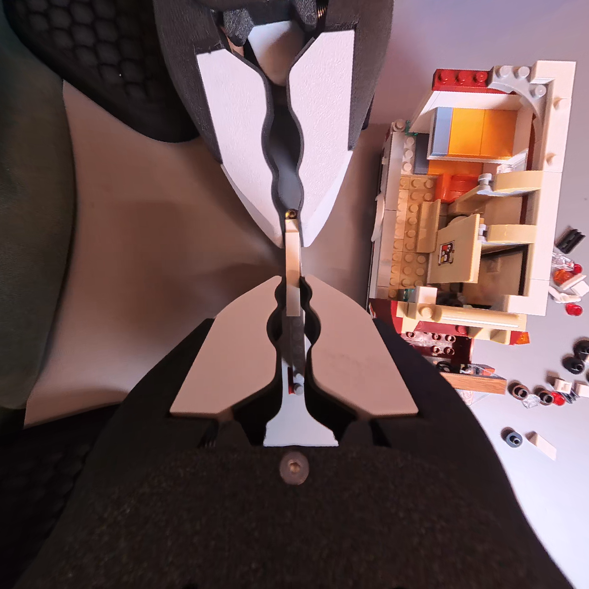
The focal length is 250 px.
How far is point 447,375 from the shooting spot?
12.3cm

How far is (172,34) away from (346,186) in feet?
0.403

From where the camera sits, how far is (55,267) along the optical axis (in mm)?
182

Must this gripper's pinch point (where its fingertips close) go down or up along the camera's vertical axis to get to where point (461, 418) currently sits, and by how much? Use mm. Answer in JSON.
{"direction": "down", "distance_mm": 40}

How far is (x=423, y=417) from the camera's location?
0.062 meters

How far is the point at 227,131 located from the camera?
11.7 cm

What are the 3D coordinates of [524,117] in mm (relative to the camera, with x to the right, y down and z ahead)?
(115, -88, 123)

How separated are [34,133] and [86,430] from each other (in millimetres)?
214

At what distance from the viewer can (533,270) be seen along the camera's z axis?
0.112 meters

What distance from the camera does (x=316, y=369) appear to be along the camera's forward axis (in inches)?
2.94

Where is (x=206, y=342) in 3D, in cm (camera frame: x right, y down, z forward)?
(-3.0, 1.6, 8.4)

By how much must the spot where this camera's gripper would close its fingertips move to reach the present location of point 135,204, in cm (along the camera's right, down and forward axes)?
(-12.3, -6.1, 4.7)

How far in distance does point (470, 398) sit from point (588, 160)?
0.185 m

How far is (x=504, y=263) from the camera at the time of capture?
0.425 ft

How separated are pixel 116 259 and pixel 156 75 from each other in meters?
0.133

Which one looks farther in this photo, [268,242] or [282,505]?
[268,242]

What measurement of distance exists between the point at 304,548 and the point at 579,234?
0.248 meters

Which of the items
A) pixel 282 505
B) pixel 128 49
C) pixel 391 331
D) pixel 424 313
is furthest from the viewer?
pixel 128 49

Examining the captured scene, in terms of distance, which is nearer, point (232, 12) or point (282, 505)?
point (282, 505)

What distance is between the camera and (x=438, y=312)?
0.361 ft

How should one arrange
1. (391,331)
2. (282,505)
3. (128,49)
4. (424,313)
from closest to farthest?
(282,505)
(391,331)
(424,313)
(128,49)

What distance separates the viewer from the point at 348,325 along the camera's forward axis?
3.62 inches

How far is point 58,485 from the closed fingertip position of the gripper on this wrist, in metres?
0.224

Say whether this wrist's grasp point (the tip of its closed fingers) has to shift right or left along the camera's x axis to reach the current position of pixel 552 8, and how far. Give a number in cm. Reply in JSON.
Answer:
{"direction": "right", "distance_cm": 17.9}

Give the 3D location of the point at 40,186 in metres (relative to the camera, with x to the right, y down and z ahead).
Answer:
(-0.178, -0.076, 0.173)

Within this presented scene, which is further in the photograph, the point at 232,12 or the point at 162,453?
the point at 232,12

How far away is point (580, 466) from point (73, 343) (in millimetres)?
389
